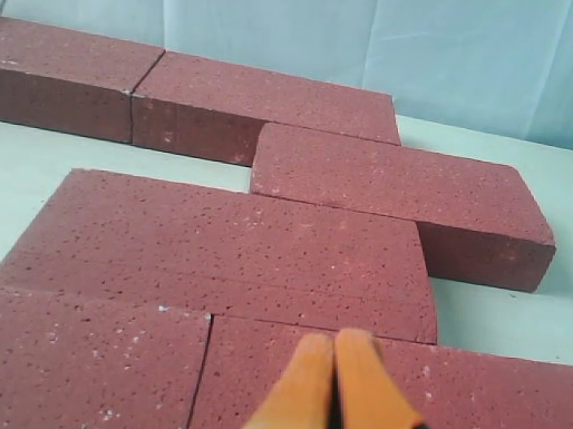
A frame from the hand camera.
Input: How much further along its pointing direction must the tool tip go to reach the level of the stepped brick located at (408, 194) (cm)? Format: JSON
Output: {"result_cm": 31.2}
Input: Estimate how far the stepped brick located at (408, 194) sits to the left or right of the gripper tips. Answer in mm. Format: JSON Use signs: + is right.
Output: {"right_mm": 59}
